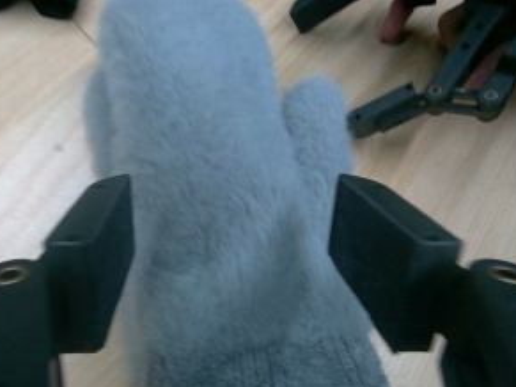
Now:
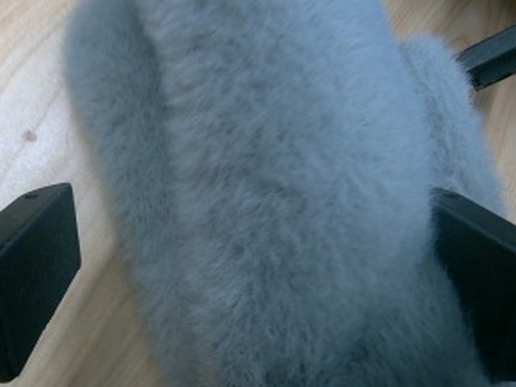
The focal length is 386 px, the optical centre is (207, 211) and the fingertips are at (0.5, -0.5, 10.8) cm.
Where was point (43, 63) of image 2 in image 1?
[72, 102]
